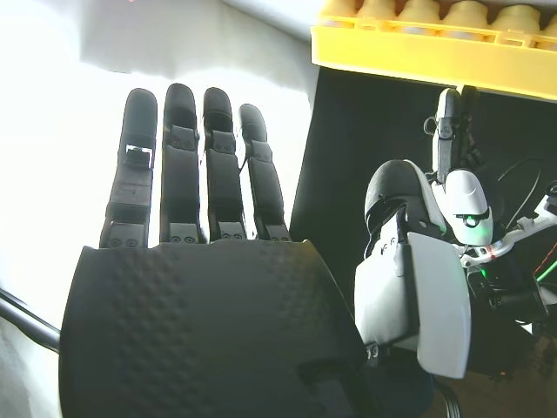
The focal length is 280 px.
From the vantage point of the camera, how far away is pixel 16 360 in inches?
13.38

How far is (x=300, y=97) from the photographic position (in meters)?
0.581

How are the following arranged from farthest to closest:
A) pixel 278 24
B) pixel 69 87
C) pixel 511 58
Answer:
pixel 278 24 > pixel 69 87 > pixel 511 58

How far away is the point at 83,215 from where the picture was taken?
0.358 metres

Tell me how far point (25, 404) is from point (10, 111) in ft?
1.264

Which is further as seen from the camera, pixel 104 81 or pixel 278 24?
pixel 278 24

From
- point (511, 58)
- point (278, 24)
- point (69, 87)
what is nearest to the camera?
point (511, 58)

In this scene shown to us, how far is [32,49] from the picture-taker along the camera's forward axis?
0.906 feet

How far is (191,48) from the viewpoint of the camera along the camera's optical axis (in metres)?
0.387

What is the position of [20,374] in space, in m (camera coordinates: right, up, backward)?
(-0.346, -0.208, -0.345)

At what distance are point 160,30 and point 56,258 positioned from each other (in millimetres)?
329

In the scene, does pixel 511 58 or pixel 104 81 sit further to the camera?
pixel 104 81

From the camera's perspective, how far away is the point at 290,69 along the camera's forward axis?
0.536 meters

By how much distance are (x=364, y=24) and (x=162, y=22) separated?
0.850 ft

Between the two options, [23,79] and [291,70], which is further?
[291,70]

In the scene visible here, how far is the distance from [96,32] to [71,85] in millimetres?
68

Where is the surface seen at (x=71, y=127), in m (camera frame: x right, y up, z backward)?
(-0.253, 0.108, -0.322)

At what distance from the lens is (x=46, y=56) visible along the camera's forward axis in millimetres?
285

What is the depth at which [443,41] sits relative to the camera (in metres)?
0.253

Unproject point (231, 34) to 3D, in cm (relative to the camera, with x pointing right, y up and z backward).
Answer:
(-7.8, 28.9, -42.7)

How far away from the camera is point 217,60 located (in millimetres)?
420

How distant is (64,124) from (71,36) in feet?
0.323

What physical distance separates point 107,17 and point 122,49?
0.034m
